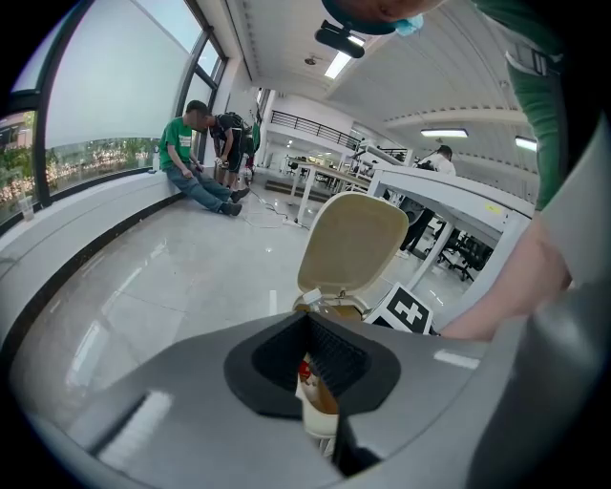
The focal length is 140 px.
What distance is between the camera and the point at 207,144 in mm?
2011

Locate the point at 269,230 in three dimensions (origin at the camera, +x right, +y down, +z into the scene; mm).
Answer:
(-349, -119, 1407)

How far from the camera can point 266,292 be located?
2.500 feet

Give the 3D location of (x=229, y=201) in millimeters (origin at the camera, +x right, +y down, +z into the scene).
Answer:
(-1044, -577, 1832)

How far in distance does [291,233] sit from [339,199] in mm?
1303

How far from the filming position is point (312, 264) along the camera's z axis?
0.883ft

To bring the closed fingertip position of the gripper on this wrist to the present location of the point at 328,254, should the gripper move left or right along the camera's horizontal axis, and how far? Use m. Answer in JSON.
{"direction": "right", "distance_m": 0.036}

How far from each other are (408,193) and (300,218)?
135.9 centimetres

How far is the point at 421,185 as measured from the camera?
0.339m

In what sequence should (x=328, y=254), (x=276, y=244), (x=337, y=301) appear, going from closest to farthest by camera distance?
(x=328, y=254) < (x=337, y=301) < (x=276, y=244)

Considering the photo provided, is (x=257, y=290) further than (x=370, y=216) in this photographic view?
Yes

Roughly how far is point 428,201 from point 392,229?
0.286 m

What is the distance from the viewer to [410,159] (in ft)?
12.062

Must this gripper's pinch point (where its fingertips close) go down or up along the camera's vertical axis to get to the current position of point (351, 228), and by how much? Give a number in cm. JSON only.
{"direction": "up", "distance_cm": 7.6}

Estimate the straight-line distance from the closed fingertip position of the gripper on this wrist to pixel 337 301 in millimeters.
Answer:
240

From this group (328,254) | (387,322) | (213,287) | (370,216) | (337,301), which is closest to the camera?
(387,322)

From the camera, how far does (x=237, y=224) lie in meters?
1.333

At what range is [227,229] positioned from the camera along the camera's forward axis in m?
1.207

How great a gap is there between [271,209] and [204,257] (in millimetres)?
1290

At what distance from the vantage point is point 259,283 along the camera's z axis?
803mm

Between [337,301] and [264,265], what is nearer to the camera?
[337,301]

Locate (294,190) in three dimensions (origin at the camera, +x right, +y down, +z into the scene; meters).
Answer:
(-0.176, -0.887, 2.371)

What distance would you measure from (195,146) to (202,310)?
276.7cm

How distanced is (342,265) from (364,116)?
15.156 ft

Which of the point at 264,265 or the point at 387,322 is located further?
the point at 264,265

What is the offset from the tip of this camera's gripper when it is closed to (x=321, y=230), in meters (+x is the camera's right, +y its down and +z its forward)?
(0.018, -0.072, 0.113)

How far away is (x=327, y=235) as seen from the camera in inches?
9.14
